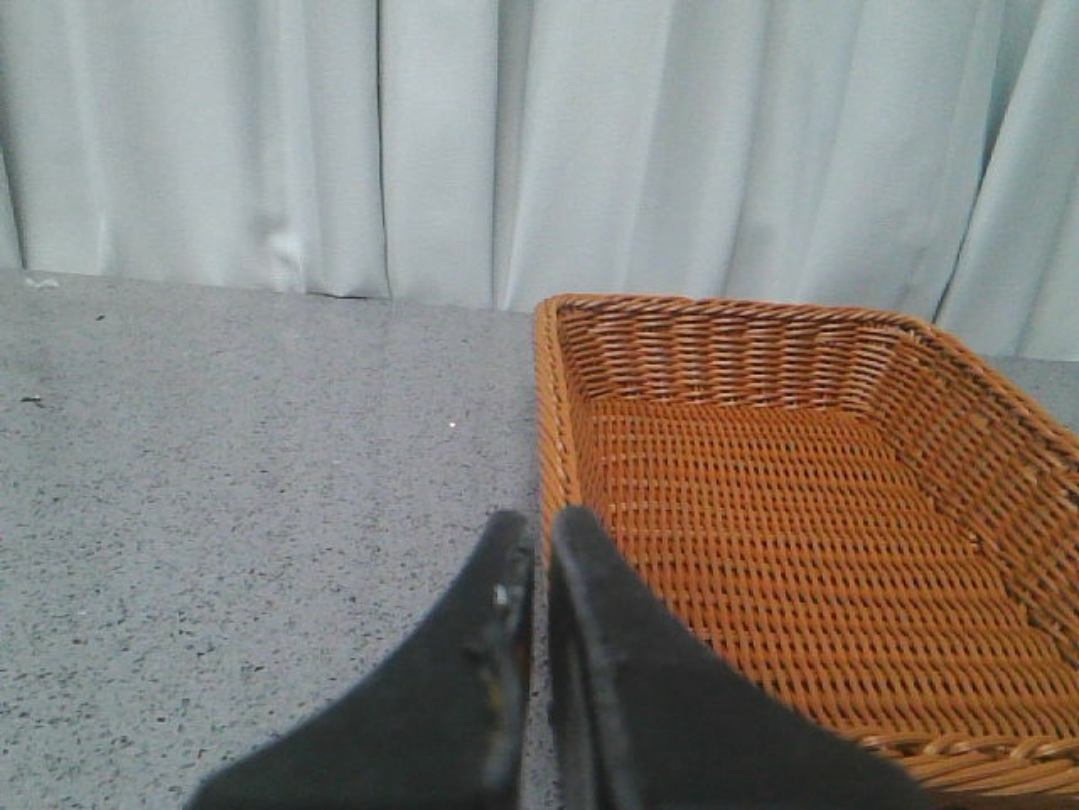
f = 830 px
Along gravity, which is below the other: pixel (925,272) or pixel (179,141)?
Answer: pixel (925,272)
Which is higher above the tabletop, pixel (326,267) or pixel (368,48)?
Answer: pixel (368,48)
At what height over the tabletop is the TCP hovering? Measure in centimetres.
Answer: 14.7 centimeters
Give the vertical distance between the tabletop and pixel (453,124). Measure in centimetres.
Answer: 14.0 centimeters
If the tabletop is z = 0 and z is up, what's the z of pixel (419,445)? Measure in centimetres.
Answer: 0.0 centimeters
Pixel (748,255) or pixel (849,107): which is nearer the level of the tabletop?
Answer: pixel (748,255)
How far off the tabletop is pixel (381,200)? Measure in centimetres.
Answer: 8.1 centimeters
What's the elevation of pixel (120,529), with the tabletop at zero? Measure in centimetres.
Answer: 0.0 centimeters
